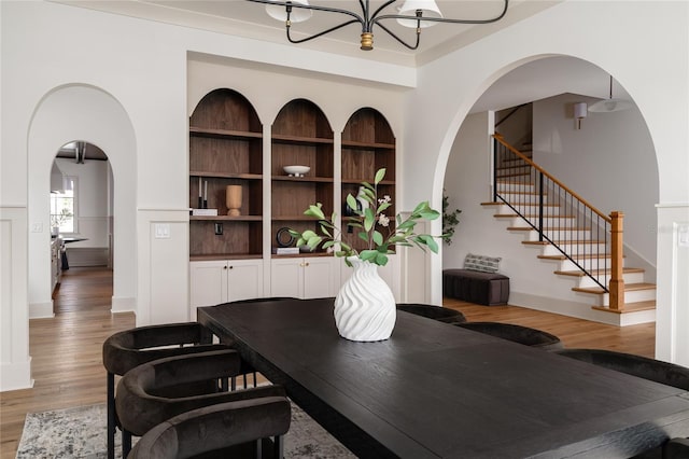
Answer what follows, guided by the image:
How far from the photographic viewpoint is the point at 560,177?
8.69 m

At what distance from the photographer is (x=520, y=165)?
942cm

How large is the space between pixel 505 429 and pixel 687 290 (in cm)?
240

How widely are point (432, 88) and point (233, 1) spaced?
2.19 metres

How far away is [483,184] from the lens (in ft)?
26.0

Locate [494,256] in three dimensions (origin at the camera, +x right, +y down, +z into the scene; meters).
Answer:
(2.27, 0.41, 7.75)

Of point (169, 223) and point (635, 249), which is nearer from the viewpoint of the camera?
point (169, 223)

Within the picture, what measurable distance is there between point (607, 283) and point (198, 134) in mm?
5402

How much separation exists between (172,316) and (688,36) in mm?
4122

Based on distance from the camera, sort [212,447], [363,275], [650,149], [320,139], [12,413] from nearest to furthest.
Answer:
[212,447]
[363,275]
[12,413]
[320,139]
[650,149]

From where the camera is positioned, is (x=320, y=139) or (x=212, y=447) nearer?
(x=212, y=447)

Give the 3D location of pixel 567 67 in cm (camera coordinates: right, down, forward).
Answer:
(248, -180, 571)

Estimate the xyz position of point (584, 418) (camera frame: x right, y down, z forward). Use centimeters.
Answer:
(60, 47, 128)

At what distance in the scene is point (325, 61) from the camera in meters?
4.96

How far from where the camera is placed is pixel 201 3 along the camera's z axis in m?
4.05

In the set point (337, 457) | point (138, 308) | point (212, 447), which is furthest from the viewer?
point (138, 308)

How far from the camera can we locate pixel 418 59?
531 cm

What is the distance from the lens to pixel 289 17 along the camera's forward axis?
2344 mm

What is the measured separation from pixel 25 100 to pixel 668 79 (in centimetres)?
430

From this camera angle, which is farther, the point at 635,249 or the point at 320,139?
the point at 635,249

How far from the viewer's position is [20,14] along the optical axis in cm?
375

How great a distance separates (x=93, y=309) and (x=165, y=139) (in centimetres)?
369

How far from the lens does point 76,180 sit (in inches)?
555
